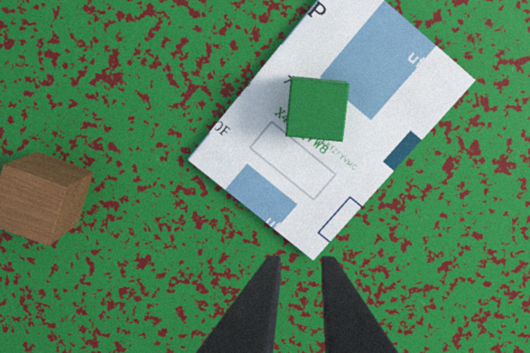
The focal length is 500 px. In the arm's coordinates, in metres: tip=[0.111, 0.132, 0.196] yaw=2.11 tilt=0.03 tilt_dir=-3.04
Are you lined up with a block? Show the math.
Block: pixel (317, 108)
Where the gripper would land: (301, 146)
Gap right in the image ~ 0.010 m
Gap up in the image ~ 0.031 m
Image right, in the arm's axes = (cos(yaw), sin(yaw)) = (cos(2.11), sin(2.11)) = (-0.513, 0.858)
Image up, in the arm's axes = (-sin(yaw), cos(yaw)) = (-0.858, -0.513)
Move = gap right * image right + gap up * image up = 0.010 * (-0.513, 0.858) + 0.031 * (-0.858, -0.513) = (-0.032, -0.007) m
Goal = tip + move = (0.111, 0.132) + (-0.032, -0.007) = (0.079, 0.125) m
Length of the move = sqrt((-0.032)**2 + (-0.007)**2) = 0.033 m
Lined up (within 0.02 m)? 0.033 >= 0.02, so no
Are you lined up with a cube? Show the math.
Cube: pixel (41, 197)
Where the gripper would land: (301, 146)
Gap right in the image ~ -0.174 m
Gap up in the image ~ -0.028 m
Image right, in the arm's axes = (cos(yaw), sin(yaw)) = (cos(2.11), sin(2.11)) = (-0.513, 0.858)
Image up, in the arm's axes = (-sin(yaw), cos(yaw)) = (-0.858, -0.513)
Move = gap right * image right + gap up * image up = -0.174 * (-0.513, 0.858) + (-0.028) * (-0.858, -0.513) = (0.113, -0.135) m
Goal = tip + move = (0.111, 0.132) + (0.113, -0.135) = (0.224, -0.003) m
Length of the move = sqrt(0.113**2 + (-0.135)**2) = 0.176 m
Lined up (within 0.02 m)? 0.176 >= 0.02, so no
